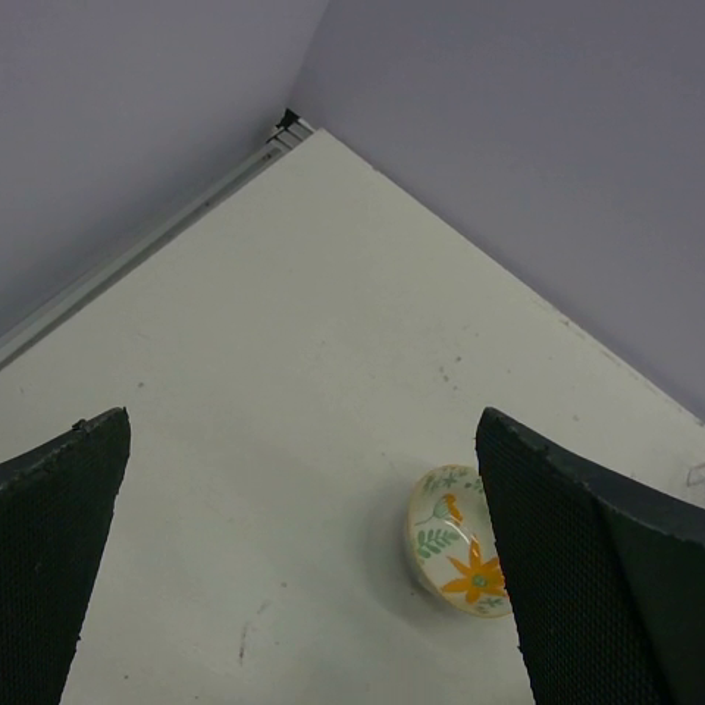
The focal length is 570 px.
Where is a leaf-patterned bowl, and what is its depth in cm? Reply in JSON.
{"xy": [451, 539], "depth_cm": 50.0}
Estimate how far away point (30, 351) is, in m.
0.44
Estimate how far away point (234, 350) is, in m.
0.52
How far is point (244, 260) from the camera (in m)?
0.59
